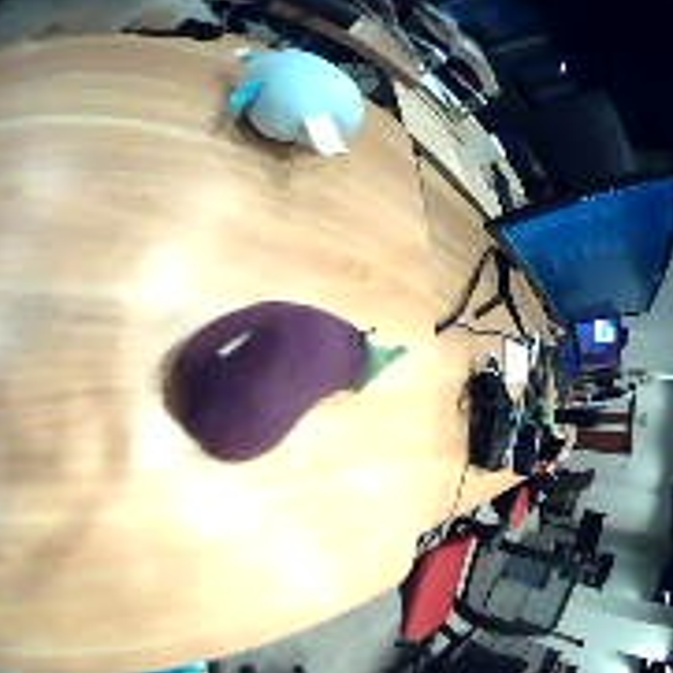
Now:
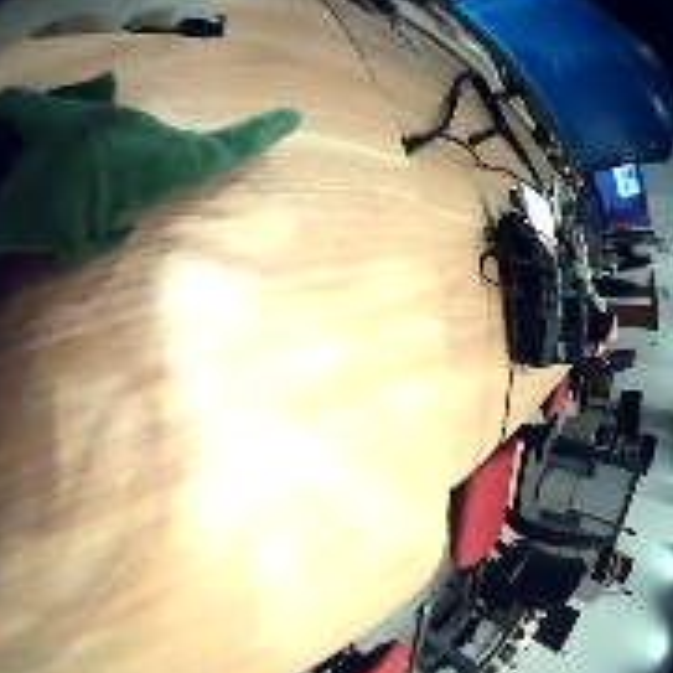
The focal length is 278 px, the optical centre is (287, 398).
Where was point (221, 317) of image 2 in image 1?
[362, 417]
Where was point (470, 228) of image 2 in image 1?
[457, 379]
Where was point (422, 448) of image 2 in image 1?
[411, 491]
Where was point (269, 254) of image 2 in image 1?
[379, 397]
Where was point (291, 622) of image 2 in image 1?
[341, 570]
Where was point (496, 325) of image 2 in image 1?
[461, 439]
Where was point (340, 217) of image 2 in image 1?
[402, 384]
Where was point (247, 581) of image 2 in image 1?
[336, 532]
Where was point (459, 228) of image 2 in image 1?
[449, 378]
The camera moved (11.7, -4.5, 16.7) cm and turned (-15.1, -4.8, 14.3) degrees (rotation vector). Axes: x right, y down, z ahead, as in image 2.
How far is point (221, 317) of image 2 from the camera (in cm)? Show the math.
In image 1: (362, 417)
Lens distortion: small
With the camera's turn undone = (362, 417) rotated by (15.1, 4.8, -14.3) degrees = (383, 320)
Disparity in x = 383 - 221 = 162 px
Pixels from centre = 383 - 287 = 96 px
Depth = (focal length * move right - pixels from centre * move ahead) / disparity = (278 * 11.7 - 96 * 16.7) / 162 = (3252.6 - 1603.2) / 162 = 1649.4 / 162 = 10.2 cm
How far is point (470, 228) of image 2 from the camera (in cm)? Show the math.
In image 1: (457, 379)
Lens distortion: too large to triangulate
Depth by eye: about 24.0 cm
